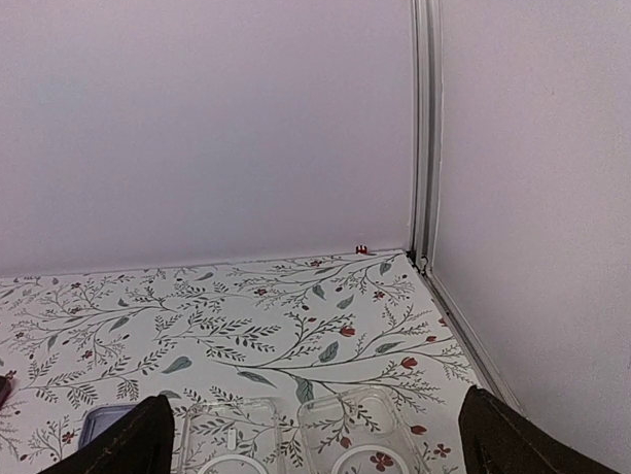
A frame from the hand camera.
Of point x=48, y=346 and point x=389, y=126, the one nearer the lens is point x=48, y=346.
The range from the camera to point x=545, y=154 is 23.7 cm.
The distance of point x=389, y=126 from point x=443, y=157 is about 8.4 cm.
